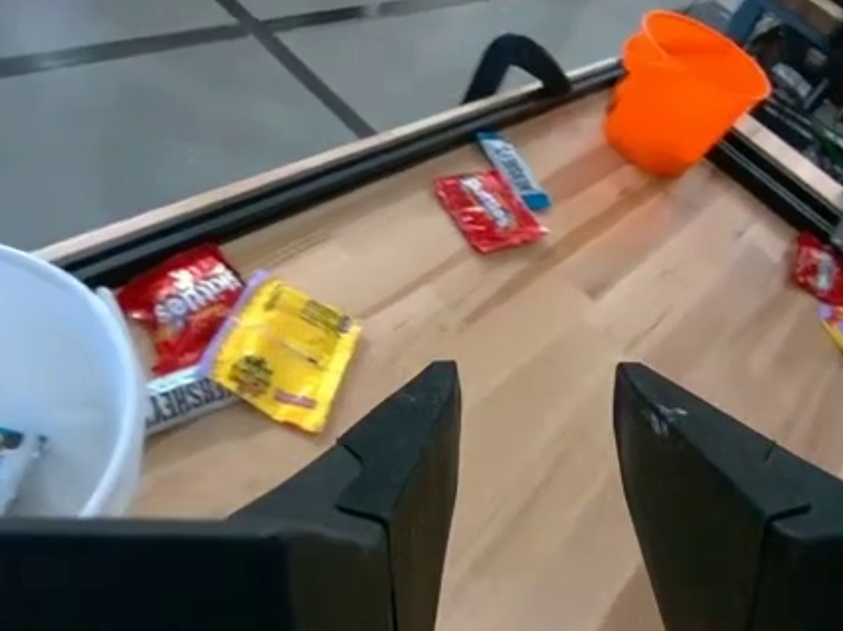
Can the hand, opened 180 millimetres, get around the yellow candy bag at 280,351? Answer yes or no.
Answer: yes
Looking at the red candy packet at 179,299, how wide is it?
Answer: approx. 56 millimetres
What depth does the camera see the red candy packet at 179,299 at?
Answer: approx. 357 millimetres
Checking: how far is the yellow candy bag at 280,351 from my camera right now?
Answer: approx. 363 millimetres
